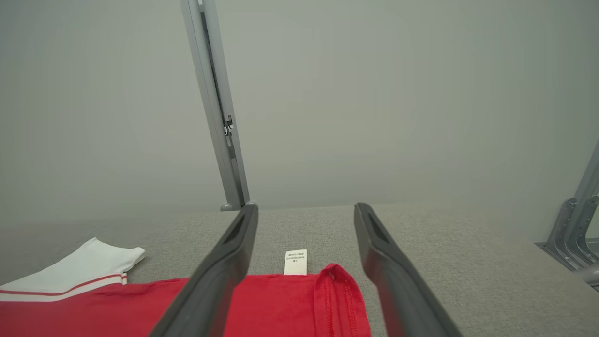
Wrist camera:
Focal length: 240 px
Q: Measure how far the surface at (x=109, y=69) and the surface at (x=96, y=75) are from each other.
(a) 2.1 centimeters (b) 4.2 centimeters
A: b
Q: Which is closer to where the photo was taken from, the surface at (x=456, y=21) or the surface at (x=92, y=145)?
(a) the surface at (x=92, y=145) (b) the surface at (x=456, y=21)
A: b
Q: i need the depth for the surface at (x=376, y=38)
(a) 26.7 centimeters (b) 12.6 centimeters (c) 6.0 centimeters (d) 56.5 centimeters
A: d
Q: Looking at this photo, what's the depth of the surface at (x=109, y=69)?
(a) 36.9 centimeters (b) 22.3 centimeters (c) 61.1 centimeters
A: c
Q: the camera and the surface at (x=330, y=52) less than 120 centimeters apart?
(a) Yes (b) No
A: a
Q: The surface at (x=456, y=21) is how far from the surface at (x=376, y=38)?
(a) 11.8 centimeters (b) 17.5 centimeters (c) 26.0 centimeters (d) 38.7 centimeters
A: b
Q: Quick check: how far is the surface at (x=92, y=145) from the surface at (x=83, y=81)?
(a) 66.6 centimeters (b) 33.9 centimeters (c) 17.2 centimeters
A: c
